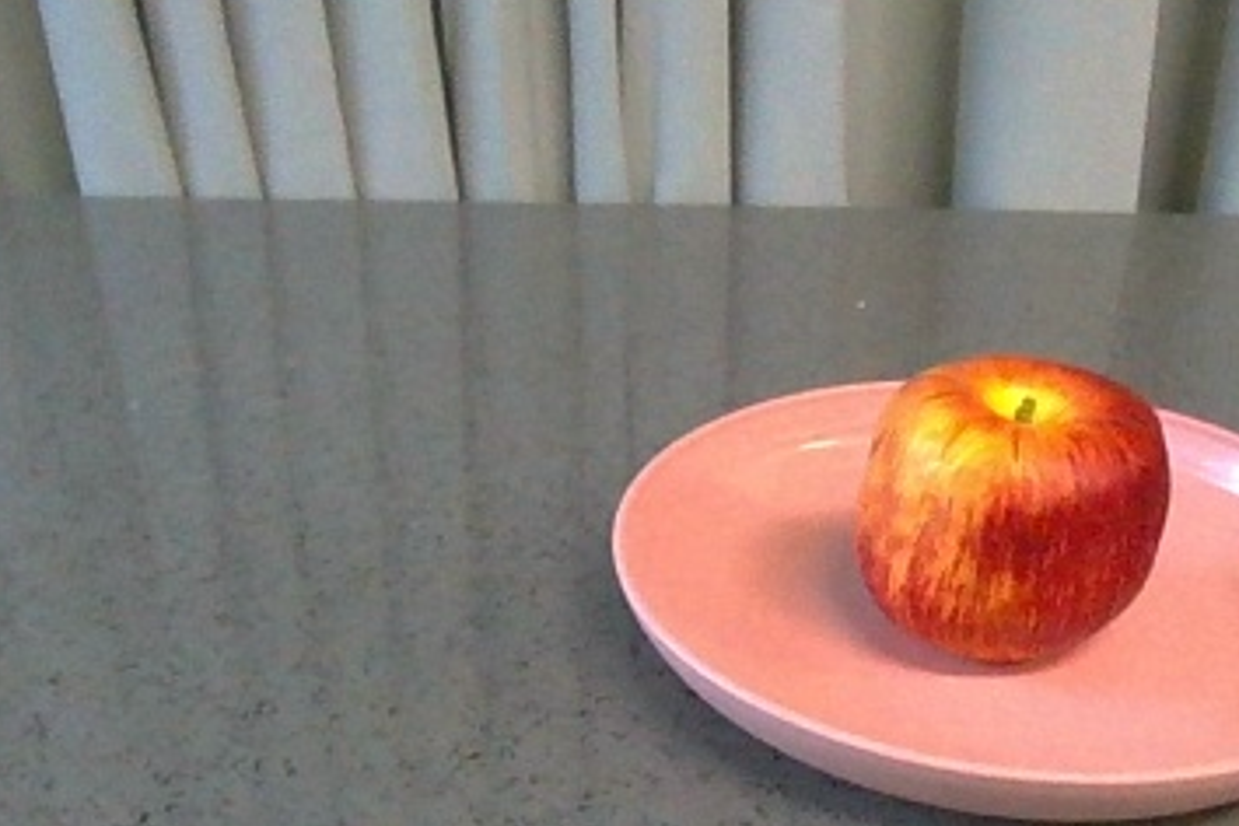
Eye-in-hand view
Operator: To spot the apple near the end of an edge-to-edge sweep of the photo, should the sweep begin at the left or right edge?
1. right
2. left
Robot: 2.
Operator: If a hand at the photo's centre reaches for the apple, does it go left or right?
1. left
2. right
Robot: 2.
